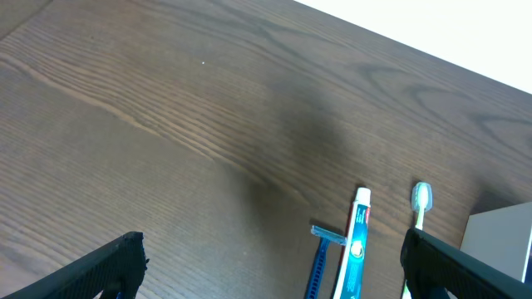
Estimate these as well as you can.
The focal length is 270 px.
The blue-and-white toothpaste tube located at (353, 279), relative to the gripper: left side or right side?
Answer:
Right
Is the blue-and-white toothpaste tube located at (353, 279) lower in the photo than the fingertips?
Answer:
Yes
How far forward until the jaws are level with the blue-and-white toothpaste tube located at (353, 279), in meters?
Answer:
0.137m
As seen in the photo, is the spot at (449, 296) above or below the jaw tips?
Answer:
Below
